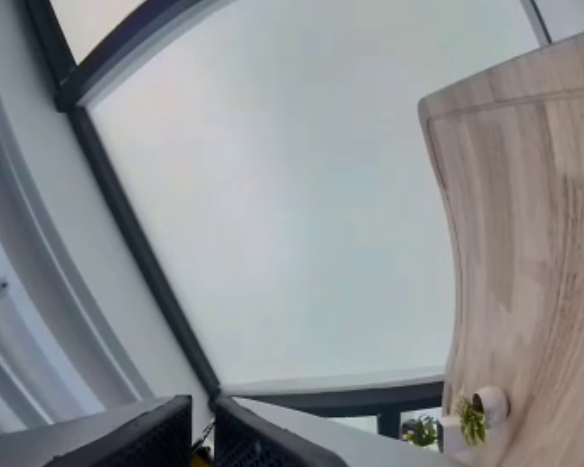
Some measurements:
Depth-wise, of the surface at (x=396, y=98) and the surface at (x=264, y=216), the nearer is the surface at (x=396, y=98).
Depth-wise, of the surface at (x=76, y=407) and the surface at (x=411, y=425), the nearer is the surface at (x=411, y=425).
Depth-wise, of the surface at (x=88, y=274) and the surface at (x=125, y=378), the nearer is the surface at (x=88, y=274).
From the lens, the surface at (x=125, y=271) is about 91.1 centimetres away.
